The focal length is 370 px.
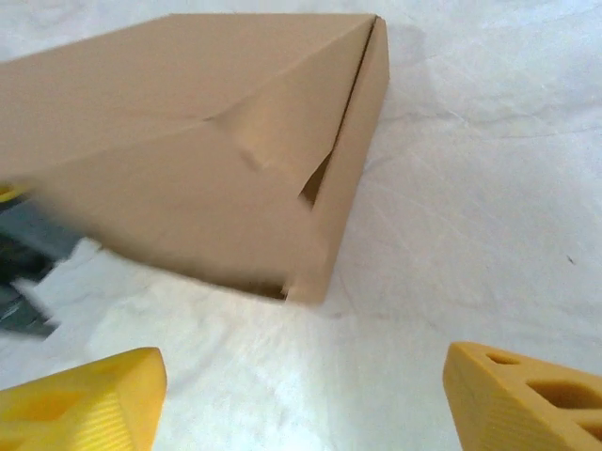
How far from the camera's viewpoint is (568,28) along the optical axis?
0.700 feet

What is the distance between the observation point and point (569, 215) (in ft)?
0.61

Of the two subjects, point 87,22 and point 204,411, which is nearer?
point 204,411

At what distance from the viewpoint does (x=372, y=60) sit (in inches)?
7.45

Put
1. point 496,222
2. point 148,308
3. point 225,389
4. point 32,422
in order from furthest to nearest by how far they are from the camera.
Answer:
point 148,308
point 225,389
point 496,222
point 32,422

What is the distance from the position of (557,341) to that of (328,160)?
139 millimetres

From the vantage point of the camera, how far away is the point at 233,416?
0.21m

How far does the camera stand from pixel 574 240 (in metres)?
0.18

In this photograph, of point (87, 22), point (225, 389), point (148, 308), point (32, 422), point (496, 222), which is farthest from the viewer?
point (87, 22)

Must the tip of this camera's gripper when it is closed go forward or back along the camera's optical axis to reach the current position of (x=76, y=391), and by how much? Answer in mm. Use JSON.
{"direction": "back", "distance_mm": 23}

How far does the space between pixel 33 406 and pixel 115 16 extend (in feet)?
1.29

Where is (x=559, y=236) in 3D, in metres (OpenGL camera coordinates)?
(0.133, -0.005, -0.186)

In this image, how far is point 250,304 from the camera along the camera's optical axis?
0.23 meters

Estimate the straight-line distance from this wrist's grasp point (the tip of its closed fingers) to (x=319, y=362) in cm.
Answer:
12.1

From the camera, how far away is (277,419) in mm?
205

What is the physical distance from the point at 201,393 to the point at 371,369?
0.340 ft

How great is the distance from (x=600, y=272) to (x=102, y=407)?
212mm

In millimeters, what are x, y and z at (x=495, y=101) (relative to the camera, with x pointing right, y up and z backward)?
(117, 74, -215)

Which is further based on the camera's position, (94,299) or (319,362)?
(94,299)

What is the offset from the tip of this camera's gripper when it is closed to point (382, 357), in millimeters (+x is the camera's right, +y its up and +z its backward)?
(44, -35, -104)

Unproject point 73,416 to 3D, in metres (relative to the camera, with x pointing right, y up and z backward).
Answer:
(-0.037, -0.032, -0.061)

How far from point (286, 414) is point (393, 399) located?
0.06m

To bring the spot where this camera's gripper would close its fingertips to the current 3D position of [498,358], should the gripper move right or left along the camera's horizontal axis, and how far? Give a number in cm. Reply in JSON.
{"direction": "right", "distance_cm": 4.3}

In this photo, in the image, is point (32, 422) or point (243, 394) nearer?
point (32, 422)

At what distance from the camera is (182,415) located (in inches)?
8.77

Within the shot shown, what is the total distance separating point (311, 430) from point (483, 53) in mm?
244

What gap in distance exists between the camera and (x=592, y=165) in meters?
0.19
